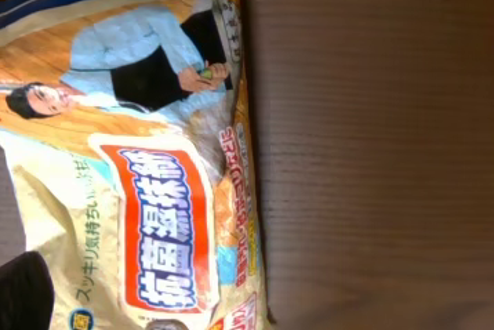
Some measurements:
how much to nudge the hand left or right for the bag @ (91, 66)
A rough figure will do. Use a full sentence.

Relative to the jaws, the side-to-side position of the bag is 6cm left.

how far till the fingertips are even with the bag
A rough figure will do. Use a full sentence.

Ignoring sideways offset, the bag is ahead of the fingertips along the gripper's pointing direction by 8cm.

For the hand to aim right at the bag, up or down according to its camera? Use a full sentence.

Per the wrist feed, pointing the jaws at the bag needs a move up.

